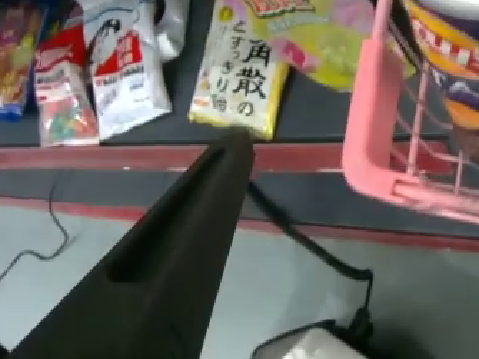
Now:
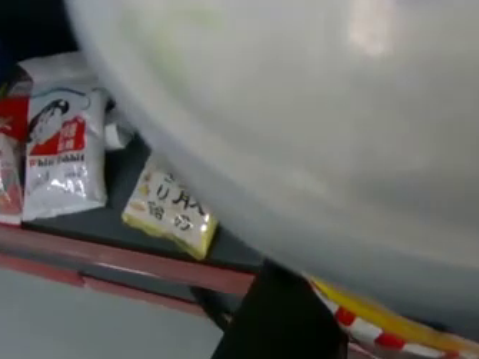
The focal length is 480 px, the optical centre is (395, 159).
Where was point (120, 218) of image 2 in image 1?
[187, 118]
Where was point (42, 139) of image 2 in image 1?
[102, 59]
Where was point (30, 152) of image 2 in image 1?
[95, 73]
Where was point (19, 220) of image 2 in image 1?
[98, 141]
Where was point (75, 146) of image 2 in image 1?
[133, 59]
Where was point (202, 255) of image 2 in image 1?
[269, 136]
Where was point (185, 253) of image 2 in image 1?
[255, 138]
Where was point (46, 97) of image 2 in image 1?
[98, 21]
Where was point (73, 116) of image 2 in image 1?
[126, 31]
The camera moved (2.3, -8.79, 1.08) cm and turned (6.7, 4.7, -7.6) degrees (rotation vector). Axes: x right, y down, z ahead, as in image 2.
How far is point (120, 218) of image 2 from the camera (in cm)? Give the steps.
Same point in image 1: (187, 118)
Lens distortion: small
Corrected for the turn = (187, 118) rotated by (-6.7, -4.7, 7.6) degrees = (144, 143)
Parallax in y = 143 - 218 = -75 px
Pixels from centre = 143 - 159 = -16 px
Depth = (focal length * move down - pixels from centre * move ahead) / parallax = (480 * (-8.79) - (-16) * 1.08) / (-75) = (-4219.2 - (-17.28)) / (-75) = -4201.92 / (-75) = 56.0 cm
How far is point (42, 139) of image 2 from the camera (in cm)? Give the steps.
Same point in image 1: (102, 59)
Lens distortion: small
Corrected for the turn = (102, 59) rotated by (-6.7, -4.7, 7.6) degrees = (66, 71)
Parallax in y = 71 - 139 = -68 px
Pixels from centre = 71 - 159 = -88 px
Depth = (focal length * move down - pixels from centre * move ahead) / parallax = (480 * (-8.79) - (-88) * 1.08) / (-68) = (-4219.2 - (-95.04)) / (-68) = -4124.16 / (-68) = 60.6 cm
